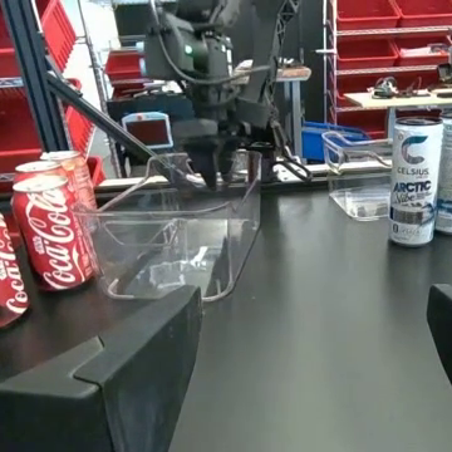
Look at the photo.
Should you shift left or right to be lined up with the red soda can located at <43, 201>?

I'd say left.

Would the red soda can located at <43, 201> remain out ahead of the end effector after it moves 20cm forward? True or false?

True.

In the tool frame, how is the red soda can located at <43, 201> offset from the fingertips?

Shift 25.8cm left, 6.7cm down and 31.1cm forward.

